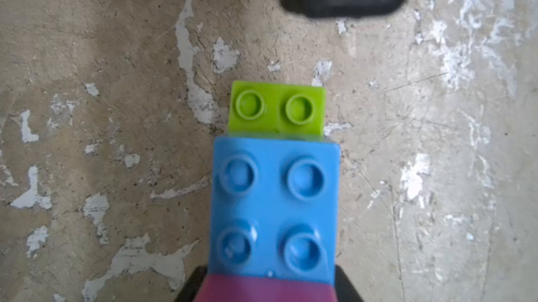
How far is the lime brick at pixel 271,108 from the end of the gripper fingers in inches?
2.0

